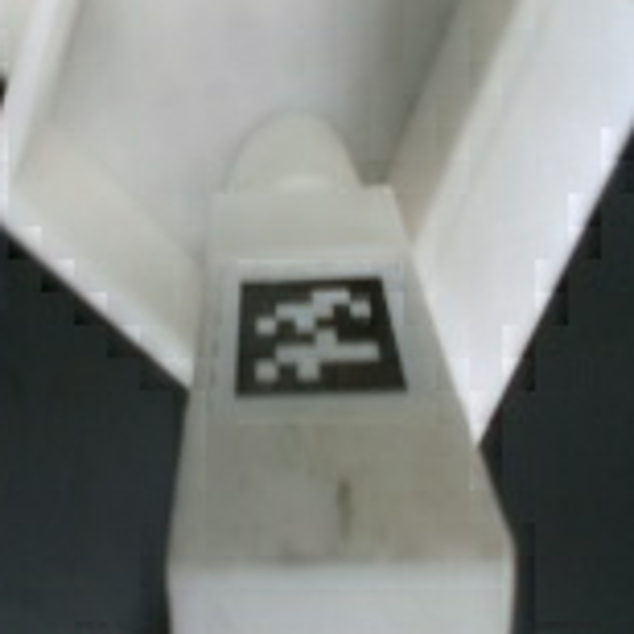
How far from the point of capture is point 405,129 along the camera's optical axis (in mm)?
138

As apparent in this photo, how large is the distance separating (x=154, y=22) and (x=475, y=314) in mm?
69

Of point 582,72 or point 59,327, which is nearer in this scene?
point 582,72

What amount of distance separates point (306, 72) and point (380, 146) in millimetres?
18

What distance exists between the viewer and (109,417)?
0.149 metres

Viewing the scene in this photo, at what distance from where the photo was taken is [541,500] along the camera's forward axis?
0.169 m

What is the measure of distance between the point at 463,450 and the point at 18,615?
13.2cm

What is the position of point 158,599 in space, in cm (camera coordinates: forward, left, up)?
(16.3, 4.0, -4.0)

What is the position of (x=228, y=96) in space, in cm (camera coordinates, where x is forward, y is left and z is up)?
(13.2, 1.8, 2.5)

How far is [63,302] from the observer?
0.142m

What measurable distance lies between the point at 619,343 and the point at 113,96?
12.1cm

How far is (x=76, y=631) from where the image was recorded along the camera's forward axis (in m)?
0.162

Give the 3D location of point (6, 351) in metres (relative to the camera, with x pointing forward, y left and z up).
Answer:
(0.143, 0.070, -0.004)

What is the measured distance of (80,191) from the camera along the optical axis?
0.123 metres

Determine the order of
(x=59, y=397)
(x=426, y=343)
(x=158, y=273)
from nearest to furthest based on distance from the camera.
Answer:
(x=426, y=343) → (x=158, y=273) → (x=59, y=397)

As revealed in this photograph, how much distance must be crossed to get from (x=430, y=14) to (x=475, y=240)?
0.032m

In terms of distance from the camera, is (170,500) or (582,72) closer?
(582,72)

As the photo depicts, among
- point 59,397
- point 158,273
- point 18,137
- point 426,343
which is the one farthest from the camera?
point 59,397

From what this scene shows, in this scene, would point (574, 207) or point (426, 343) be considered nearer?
point (426, 343)

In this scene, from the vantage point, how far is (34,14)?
10.0 centimetres

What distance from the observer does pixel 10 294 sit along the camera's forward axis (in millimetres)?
140

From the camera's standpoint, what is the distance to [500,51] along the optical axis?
110 mm

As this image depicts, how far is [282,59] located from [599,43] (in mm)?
57
